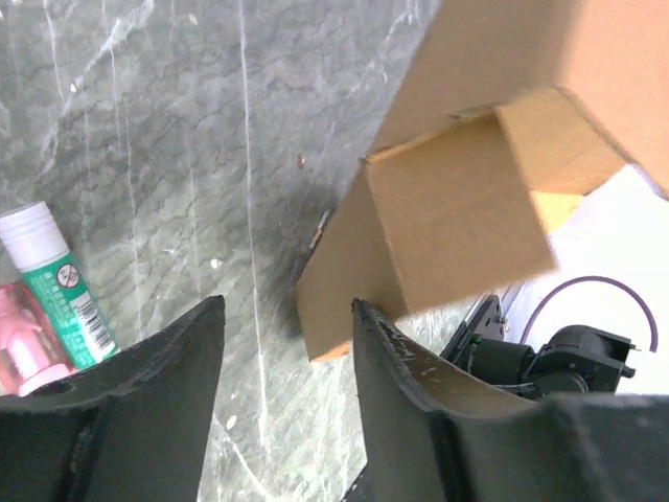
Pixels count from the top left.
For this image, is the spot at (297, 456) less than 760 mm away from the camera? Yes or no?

Yes

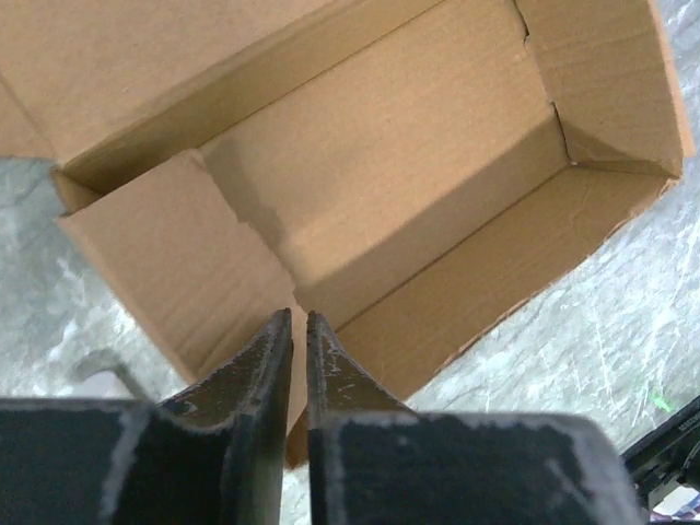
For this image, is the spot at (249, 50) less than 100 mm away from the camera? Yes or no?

No

